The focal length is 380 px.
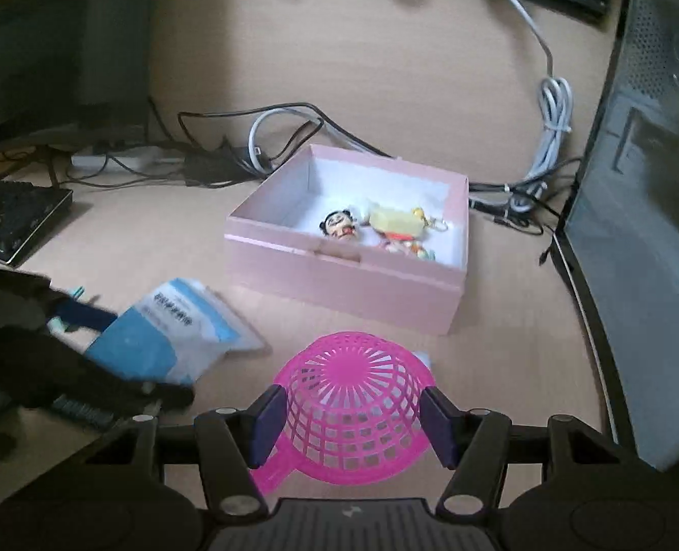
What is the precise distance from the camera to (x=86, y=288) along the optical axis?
1.068 ft

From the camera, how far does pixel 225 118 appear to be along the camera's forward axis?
1.730ft

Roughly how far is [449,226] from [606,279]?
0.20 m

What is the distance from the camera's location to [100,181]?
51.2 centimetres

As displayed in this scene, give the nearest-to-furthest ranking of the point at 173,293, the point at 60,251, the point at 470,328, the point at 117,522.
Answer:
the point at 117,522 → the point at 173,293 → the point at 470,328 → the point at 60,251

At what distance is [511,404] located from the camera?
25.9 cm

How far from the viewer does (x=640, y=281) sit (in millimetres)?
235

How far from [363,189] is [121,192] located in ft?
1.16

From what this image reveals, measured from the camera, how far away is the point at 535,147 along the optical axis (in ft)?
1.45

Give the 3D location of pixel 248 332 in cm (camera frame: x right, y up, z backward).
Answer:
(-7.2, -4.4, -29.1)

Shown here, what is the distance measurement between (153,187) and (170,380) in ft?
1.23

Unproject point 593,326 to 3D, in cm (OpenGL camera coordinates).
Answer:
(23.5, -4.3, -29.2)

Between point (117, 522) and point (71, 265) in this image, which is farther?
point (71, 265)

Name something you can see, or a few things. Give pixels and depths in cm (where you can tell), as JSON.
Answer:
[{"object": "dark keyboard", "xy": [26, 225]}, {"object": "pink mesh strainer", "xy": [357, 408]}, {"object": "open pink box", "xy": [347, 281], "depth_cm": 30.1}, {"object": "dark computer case", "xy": [677, 225]}, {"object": "yellow toy", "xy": [395, 222], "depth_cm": 39.9}]

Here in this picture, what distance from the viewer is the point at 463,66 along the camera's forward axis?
1.342 feet

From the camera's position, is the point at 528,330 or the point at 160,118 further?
the point at 160,118

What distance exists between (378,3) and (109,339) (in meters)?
0.46

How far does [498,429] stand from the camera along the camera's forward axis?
0.266 ft
